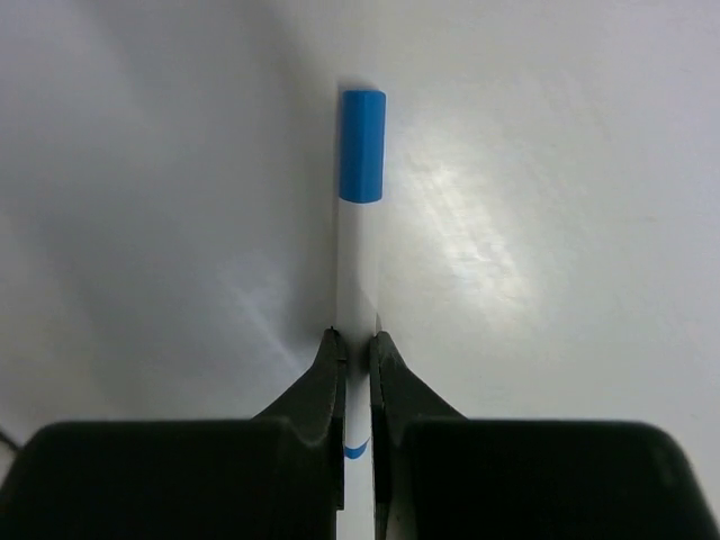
What distance separates the white pen at x=358, y=259 from the blue cap at x=363, y=146?
a: 6 centimeters
b: 3 centimeters
c: 2 centimeters
d: 5 centimeters
b

depth of the white pen at x=358, y=259
a: 6 centimeters
b: 13 centimeters
c: 27 centimeters
b

The point at x=624, y=365 closer than the point at x=619, y=111?
a: No
b: Yes
a

Give me the direct distance from the point at x=624, y=365 to the point at x=467, y=404.
a: 13 centimeters
b: 6 centimeters
c: 3 centimeters
b

Which is nearest the camera out of the point at x=467, y=404 and the point at x=118, y=53?
a: the point at x=118, y=53
b: the point at x=467, y=404
a

22 centimeters — is the blue cap at x=363, y=146 closer than that to the camera?
a: Yes
b: No
a

Could you tell me how far apart the point at x=100, y=305 and the point at x=118, y=53 really are?
a: 8 centimeters
b: 11 centimeters
a

How far away does the point at x=100, y=305 sit from the point where this was shot?
a: 7 centimeters
b: 53 centimeters
c: 14 centimeters
d: 27 centimeters
c

